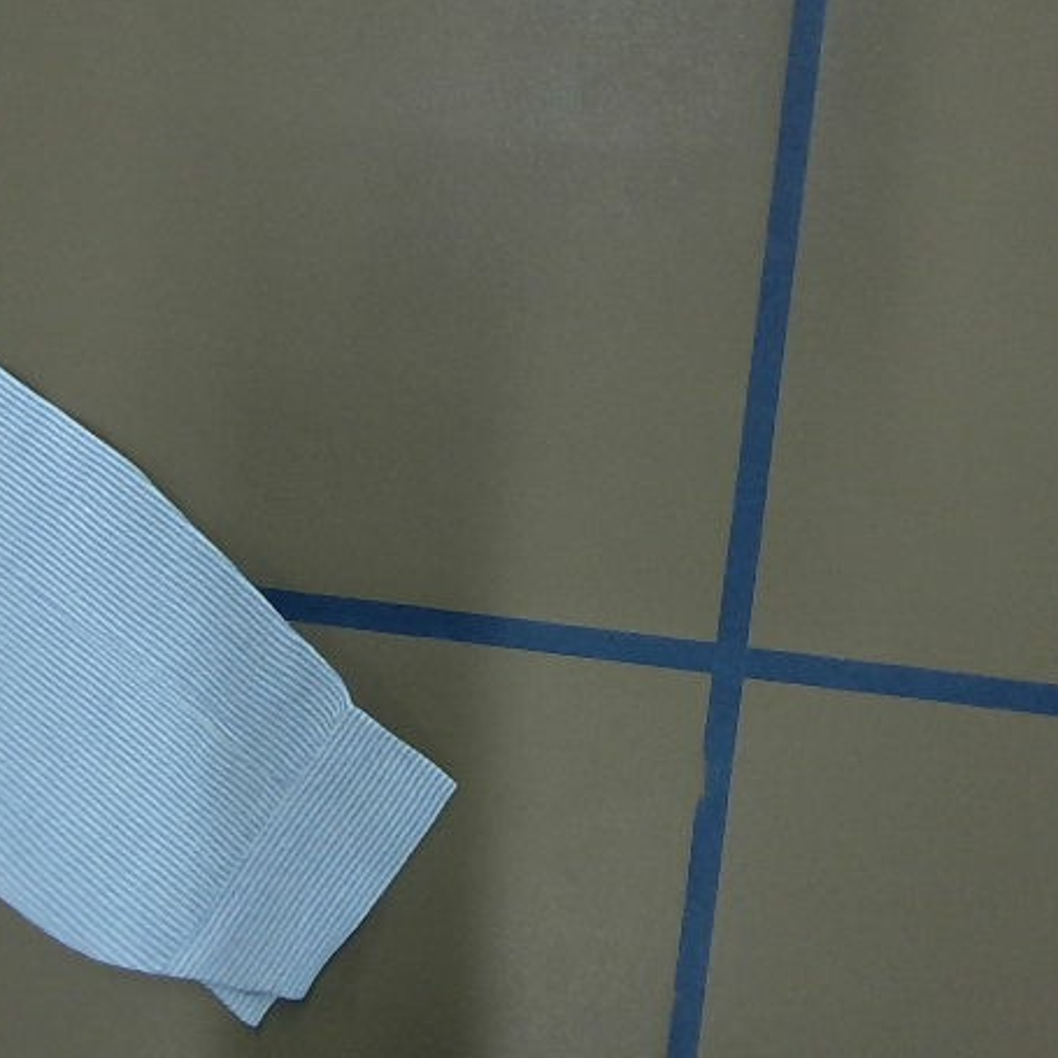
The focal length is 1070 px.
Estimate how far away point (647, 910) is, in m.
0.348
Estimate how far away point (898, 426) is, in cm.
34.3
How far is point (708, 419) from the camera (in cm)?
34.7
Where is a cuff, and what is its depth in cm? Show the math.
Location: (354, 819)
Endpoints: (226, 1001), (404, 745)
Size in pixels = sqrt((404 - 226)**2 + (1001 - 745)**2) = 312 px
Real size ~ 10.4 cm
Depth = focal length * real size / size in pixels = 1070 * 10.4 / 312 = 35.7 cm
